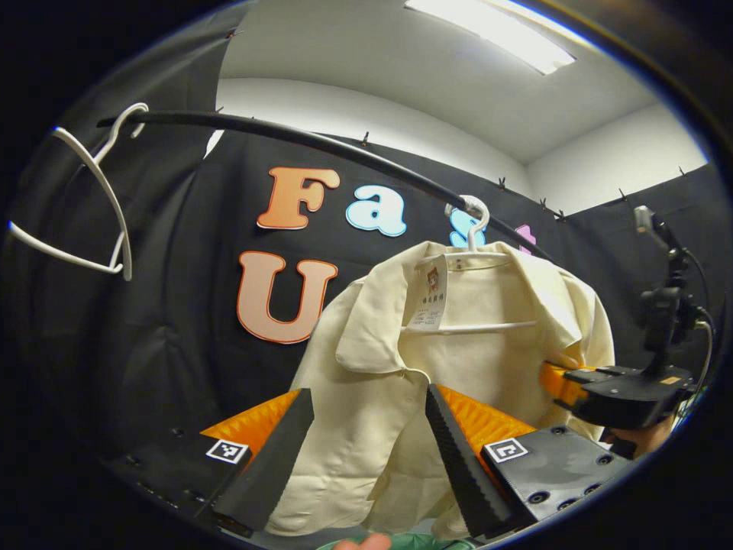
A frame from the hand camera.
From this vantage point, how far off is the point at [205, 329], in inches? 28 in
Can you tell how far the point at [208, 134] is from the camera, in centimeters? 74 cm
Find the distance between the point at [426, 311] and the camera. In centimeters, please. 27 cm
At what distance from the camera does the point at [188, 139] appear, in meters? 0.59 m
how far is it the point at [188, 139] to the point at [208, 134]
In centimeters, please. 20 cm
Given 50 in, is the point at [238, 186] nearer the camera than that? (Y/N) Y
